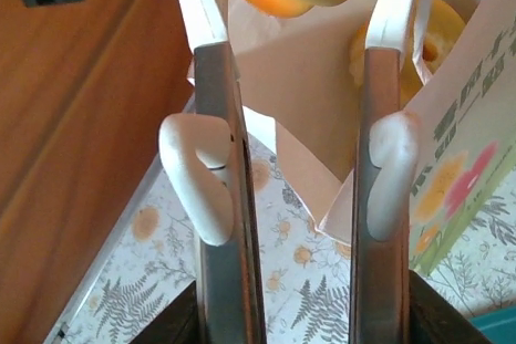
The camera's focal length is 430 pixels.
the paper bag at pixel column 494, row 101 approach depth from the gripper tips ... 167 millimeters
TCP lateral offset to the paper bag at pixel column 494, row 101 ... Right 114 millimeters
